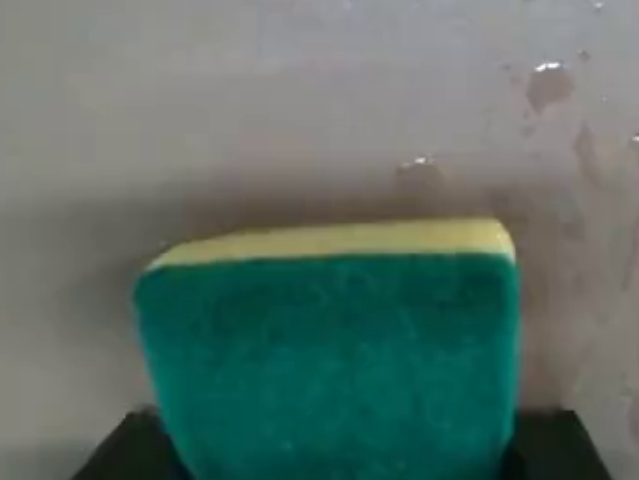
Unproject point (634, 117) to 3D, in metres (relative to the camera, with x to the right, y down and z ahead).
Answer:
(0.064, -0.025, 0.140)

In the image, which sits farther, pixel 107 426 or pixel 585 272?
pixel 107 426

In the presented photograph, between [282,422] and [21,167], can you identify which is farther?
[21,167]

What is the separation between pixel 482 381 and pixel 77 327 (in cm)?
9.1

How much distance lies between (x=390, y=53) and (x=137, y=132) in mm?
55

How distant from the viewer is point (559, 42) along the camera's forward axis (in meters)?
0.139

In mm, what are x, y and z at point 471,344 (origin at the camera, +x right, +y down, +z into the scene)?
(26, 17, 120)

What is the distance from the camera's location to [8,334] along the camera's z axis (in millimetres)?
169

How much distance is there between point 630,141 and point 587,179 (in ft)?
0.038

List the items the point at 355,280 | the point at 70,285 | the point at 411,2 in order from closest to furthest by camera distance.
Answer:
the point at 355,280 < the point at 411,2 < the point at 70,285

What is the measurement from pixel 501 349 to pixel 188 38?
87 mm

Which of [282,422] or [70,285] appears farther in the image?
[70,285]

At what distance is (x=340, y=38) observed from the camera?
0.144 metres

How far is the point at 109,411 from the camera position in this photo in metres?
0.170

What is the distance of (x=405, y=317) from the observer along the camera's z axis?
12.0cm

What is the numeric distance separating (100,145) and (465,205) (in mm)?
77

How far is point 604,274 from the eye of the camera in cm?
14.8

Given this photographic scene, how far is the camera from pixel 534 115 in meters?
0.142

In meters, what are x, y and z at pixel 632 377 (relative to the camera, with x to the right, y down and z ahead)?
(0.068, 0.030, 0.153)

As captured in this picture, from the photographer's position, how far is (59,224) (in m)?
0.161

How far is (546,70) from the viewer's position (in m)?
0.140

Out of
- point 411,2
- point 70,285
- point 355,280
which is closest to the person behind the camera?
point 355,280
